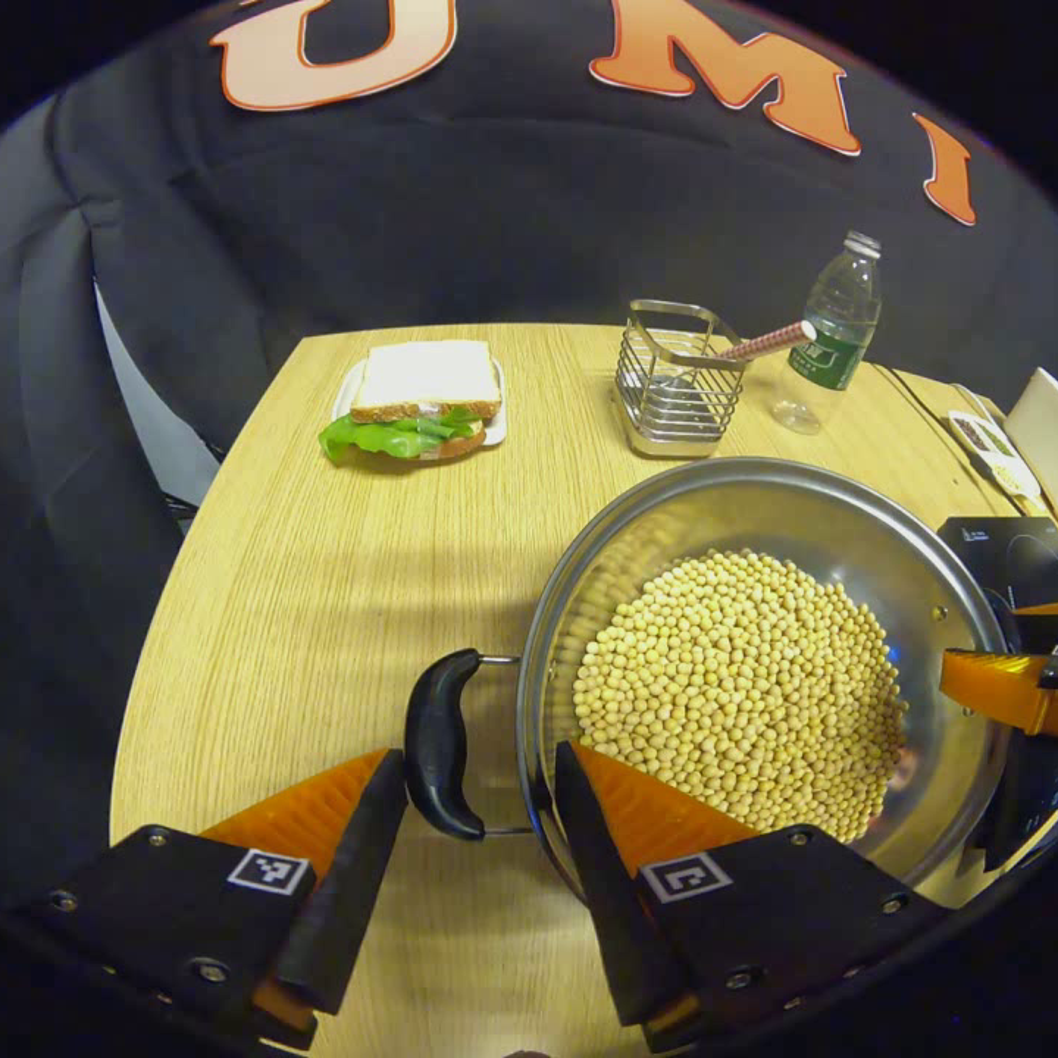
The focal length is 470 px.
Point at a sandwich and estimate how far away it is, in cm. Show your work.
Position in the image: (428, 398)
Endpoints: (352, 402), (502, 398)
Size in the image = sqrt((502 - 352)^2 + (402 - 398)^2) = 150 px
Actual size: about 10.1 cm
Depth = focal length * actual size / size in the image = 470 * 10.1 / 150 = 31.6 cm
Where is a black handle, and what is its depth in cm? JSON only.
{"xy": [435, 717], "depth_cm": 14.8}
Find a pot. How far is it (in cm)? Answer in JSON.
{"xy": [767, 504], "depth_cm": 22.0}
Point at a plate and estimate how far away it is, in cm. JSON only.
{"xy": [494, 431], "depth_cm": 32.9}
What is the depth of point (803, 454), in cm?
32.4
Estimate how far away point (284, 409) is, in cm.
38.2
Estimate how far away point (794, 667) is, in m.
0.20
